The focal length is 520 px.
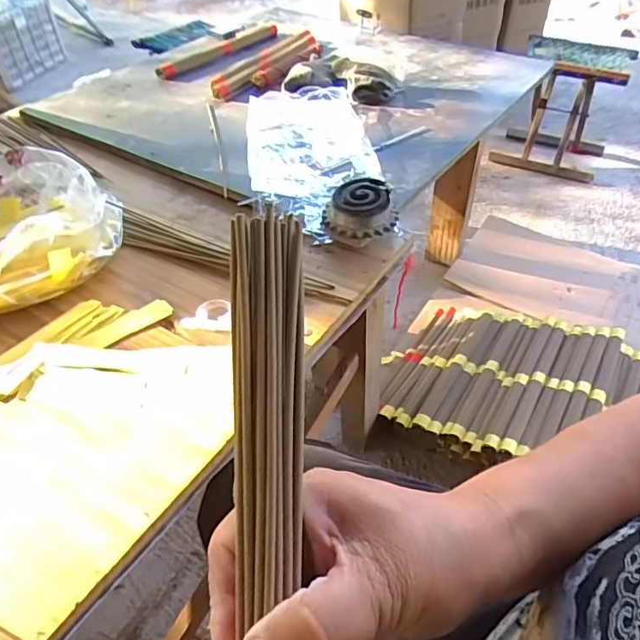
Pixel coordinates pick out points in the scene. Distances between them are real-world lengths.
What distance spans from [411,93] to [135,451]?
74.2 centimetres

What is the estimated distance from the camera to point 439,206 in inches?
45.10

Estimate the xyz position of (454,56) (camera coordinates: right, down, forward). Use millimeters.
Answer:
(262, -514, 997)

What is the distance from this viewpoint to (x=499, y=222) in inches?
50.39

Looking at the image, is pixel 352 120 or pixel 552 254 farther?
pixel 552 254

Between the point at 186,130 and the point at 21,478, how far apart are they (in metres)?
0.581

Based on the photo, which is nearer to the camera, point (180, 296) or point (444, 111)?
point (180, 296)

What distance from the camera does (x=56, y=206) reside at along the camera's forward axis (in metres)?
0.658

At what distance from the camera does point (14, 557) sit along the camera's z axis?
373 millimetres

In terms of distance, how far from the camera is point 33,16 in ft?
7.355

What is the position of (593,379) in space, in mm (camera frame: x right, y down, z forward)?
(451, 99, 843)

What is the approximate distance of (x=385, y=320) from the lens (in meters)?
1.100

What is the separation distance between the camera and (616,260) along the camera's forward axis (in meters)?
1.214

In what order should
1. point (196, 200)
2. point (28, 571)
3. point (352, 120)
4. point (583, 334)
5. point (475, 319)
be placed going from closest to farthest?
point (28, 571) < point (196, 200) < point (352, 120) < point (583, 334) < point (475, 319)

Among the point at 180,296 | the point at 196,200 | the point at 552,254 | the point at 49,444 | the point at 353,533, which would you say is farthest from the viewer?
the point at 552,254

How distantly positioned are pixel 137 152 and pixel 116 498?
548 millimetres

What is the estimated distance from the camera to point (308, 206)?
0.627 metres

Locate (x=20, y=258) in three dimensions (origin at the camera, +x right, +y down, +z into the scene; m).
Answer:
(-0.294, -0.061, 0.514)

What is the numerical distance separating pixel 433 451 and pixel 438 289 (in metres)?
0.414

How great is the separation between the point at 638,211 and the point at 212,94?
1132mm

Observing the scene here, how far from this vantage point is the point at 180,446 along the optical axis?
0.431 metres

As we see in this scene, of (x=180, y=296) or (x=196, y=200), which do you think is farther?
(x=196, y=200)

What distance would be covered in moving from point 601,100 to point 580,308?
106.7 centimetres
